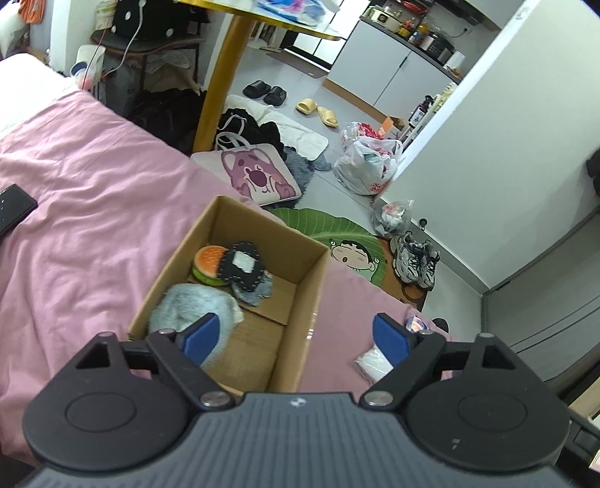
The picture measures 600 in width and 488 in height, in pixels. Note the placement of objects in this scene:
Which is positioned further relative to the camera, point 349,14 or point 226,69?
point 349,14

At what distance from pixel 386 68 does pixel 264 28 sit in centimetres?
131.3

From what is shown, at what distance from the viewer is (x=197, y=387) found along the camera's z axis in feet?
0.212

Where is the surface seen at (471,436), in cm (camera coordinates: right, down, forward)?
(3.7, 3.9, 4.1)

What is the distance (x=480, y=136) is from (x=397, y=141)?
0.423 m

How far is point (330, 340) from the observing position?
35.7cm

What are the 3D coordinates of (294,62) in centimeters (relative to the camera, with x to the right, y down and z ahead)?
(-2.7, -176.4, 218.6)

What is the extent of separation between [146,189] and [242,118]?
0.816 metres

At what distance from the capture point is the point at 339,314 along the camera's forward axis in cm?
38.5

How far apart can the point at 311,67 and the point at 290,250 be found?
2583 mm

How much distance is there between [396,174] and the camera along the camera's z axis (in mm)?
1219

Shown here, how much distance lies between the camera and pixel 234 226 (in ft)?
1.081

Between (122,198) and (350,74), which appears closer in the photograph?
(122,198)

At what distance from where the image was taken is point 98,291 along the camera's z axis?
266 millimetres

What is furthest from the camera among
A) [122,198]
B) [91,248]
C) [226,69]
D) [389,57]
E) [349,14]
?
[349,14]

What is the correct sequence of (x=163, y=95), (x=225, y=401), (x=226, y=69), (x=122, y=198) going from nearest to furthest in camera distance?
(x=225, y=401), (x=122, y=198), (x=226, y=69), (x=163, y=95)

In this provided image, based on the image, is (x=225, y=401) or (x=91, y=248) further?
(x=91, y=248)

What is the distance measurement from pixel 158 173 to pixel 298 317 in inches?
11.65

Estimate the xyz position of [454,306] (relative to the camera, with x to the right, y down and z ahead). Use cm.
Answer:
(78.2, 27.5, 121.4)

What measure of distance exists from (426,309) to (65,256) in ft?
4.068

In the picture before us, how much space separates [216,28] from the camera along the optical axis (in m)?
0.942

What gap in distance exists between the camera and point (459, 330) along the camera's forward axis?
3.750 feet

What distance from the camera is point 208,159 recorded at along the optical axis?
90.5 centimetres
